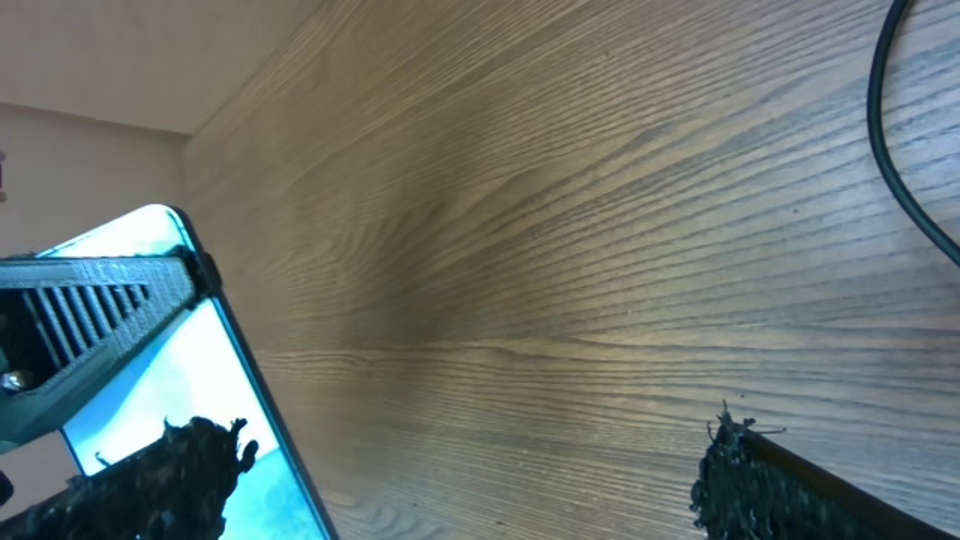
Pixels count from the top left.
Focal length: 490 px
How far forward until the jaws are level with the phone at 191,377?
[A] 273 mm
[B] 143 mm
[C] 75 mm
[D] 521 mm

C

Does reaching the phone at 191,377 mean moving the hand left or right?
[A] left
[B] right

A

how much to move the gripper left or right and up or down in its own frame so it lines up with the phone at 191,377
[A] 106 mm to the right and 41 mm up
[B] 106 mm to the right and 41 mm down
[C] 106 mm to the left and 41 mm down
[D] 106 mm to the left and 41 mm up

C

